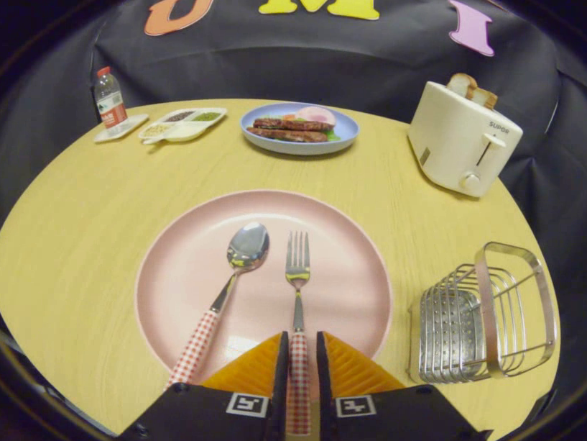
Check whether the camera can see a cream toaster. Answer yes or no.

Yes.

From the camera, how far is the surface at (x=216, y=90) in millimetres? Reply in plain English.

The distance between the lens and the surface at (x=216, y=90) is 560 millimetres.

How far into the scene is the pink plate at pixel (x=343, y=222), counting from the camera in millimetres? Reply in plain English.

Seen from the camera, the pink plate at pixel (x=343, y=222) lies at a depth of 197 millimetres.

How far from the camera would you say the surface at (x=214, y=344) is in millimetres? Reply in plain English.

The surface at (x=214, y=344) is at a depth of 130 millimetres.

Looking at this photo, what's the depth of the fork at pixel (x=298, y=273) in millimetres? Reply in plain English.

The estimated depth of the fork at pixel (x=298, y=273) from the camera is 180 millimetres.

